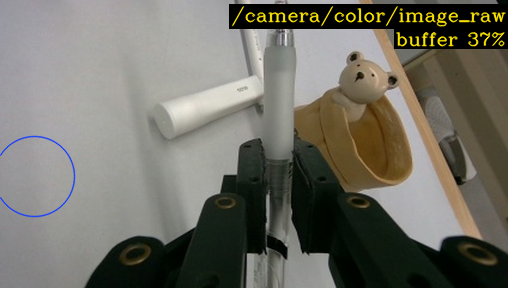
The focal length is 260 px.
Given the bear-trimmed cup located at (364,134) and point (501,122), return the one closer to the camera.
the bear-trimmed cup located at (364,134)
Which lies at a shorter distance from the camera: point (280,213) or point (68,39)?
point (280,213)
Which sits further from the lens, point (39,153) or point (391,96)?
point (391,96)
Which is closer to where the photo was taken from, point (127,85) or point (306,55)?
point (127,85)
